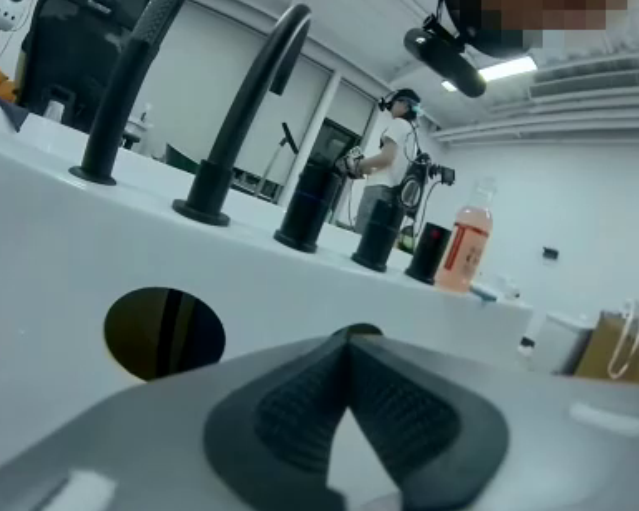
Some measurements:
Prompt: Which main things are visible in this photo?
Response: Gripper, sink, black faucet fittings, bottle, person

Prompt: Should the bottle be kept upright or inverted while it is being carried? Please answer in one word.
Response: Upright

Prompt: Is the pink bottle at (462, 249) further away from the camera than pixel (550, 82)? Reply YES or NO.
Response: NO

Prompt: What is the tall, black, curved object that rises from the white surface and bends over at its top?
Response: A black faucet spout

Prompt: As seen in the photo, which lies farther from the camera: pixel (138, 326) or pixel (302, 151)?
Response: pixel (302, 151)

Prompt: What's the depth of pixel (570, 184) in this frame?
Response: 6.3 feet

